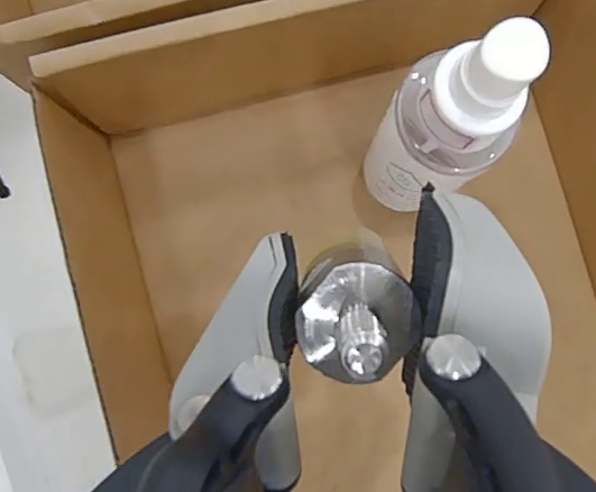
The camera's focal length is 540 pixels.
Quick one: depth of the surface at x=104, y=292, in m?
0.207
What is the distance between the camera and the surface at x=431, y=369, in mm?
86
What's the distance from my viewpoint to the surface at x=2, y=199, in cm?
20.3
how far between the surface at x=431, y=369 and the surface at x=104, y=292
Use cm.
15.3
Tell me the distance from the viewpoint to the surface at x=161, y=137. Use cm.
25.7
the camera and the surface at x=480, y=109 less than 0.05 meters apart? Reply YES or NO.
NO
